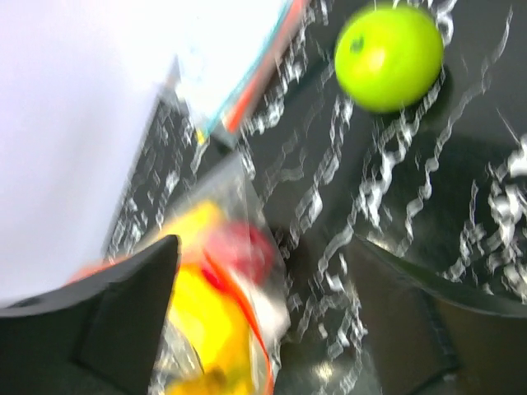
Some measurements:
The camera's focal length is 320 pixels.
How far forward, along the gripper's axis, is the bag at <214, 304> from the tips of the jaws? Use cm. 4.9
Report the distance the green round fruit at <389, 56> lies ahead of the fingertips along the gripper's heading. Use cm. 14.9
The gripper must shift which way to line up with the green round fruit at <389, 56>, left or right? right
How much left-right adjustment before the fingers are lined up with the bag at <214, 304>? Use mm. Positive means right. -51
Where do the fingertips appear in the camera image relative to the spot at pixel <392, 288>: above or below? above
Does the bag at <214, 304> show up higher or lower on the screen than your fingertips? lower
